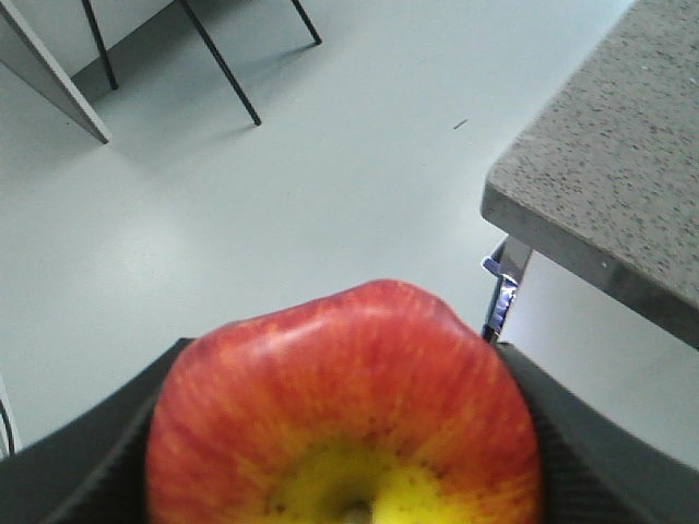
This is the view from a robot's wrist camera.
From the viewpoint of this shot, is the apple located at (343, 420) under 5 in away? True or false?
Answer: True
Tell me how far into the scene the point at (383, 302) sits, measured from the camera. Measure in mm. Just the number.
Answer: 90
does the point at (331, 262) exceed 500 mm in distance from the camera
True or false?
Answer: True
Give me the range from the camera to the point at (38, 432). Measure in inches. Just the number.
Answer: 44.5
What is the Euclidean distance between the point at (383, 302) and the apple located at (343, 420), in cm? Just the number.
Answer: 2.0
